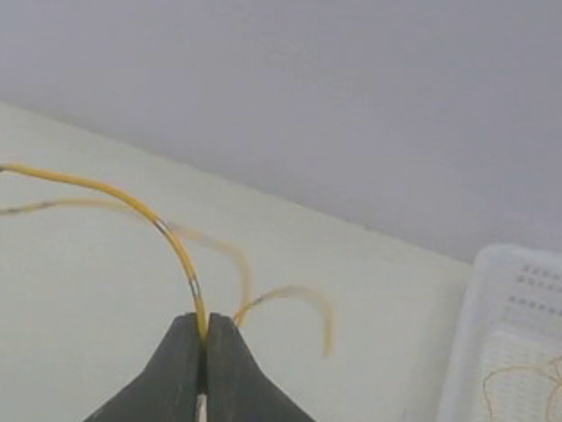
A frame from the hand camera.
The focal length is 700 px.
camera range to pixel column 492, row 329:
80.7 centimeters
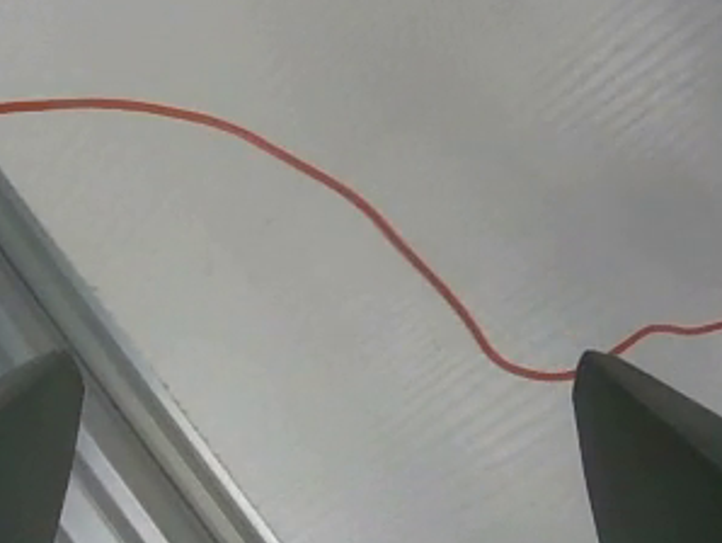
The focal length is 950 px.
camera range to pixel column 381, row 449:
31.1 centimeters
